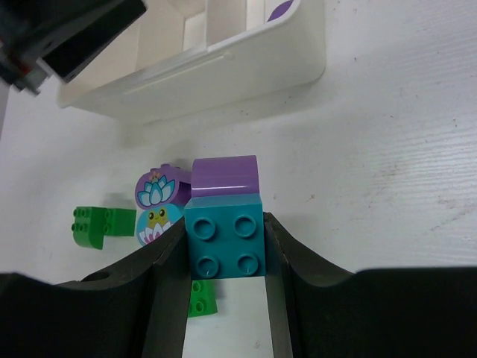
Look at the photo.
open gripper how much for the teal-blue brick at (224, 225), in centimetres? It's about 3.0cm across.
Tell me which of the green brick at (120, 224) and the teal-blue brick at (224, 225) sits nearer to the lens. The teal-blue brick is closer.
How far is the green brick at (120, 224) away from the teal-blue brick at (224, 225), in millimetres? Somewhere around 252mm.
